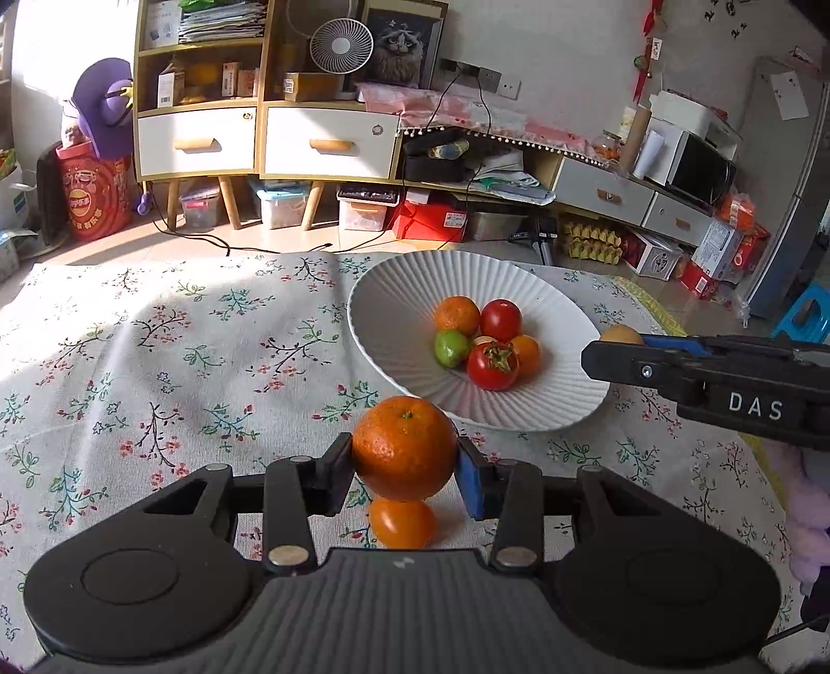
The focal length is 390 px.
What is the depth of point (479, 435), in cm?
25.8
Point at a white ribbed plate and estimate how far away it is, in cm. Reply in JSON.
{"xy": [393, 300], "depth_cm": 31.2}
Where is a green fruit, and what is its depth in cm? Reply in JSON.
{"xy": [451, 345], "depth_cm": 28.3}
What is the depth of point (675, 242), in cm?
138.1
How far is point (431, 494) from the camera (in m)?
0.130
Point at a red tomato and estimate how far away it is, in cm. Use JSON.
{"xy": [499, 317], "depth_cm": 30.0}
